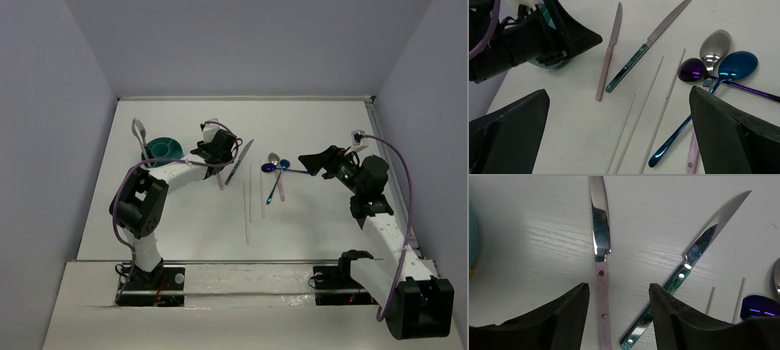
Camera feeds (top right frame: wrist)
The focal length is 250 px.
Q1. Question for the scene: gripper goes 20 centimetres ahead in its facing direction — is the spoons @ x=719, y=56 still beyond it? Yes or no?
A1. no

Q2. Check whether the spoons @ x=719, y=56 lies right of the TCP. Yes or no?
A2. yes

